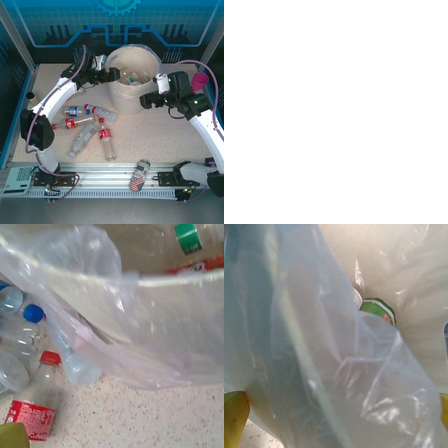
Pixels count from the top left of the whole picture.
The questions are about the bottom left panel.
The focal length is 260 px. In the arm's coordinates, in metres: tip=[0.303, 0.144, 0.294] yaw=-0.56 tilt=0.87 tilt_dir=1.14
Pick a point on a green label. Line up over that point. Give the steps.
Green label: pixel (193, 234)
Going straight down, the gripper lands at: (183, 445)
Error right in the picture ~ 0.029 m
Error up in the picture ~ 0.191 m
Picture right, in the arm's axes = (cos(yaw), sin(yaw)) = (cos(-0.56), sin(-0.56)) = (0.847, -0.531)
Picture up, in the arm's axes = (-sin(yaw), cos(yaw)) = (0.531, 0.847)
Move = error right * picture right + error up * picture up = 0.029 * (0.847, -0.531) + 0.191 * (0.531, 0.847) = (0.126, 0.146) m
Target = tip + move = (0.303, 0.144) + (0.126, 0.146) = (0.429, 0.290) m
Length of the move = sqrt(0.126**2 + 0.146**2) = 0.193 m
Lined up before the move (within 0.02 m)? 0.193 >= 0.02, so no
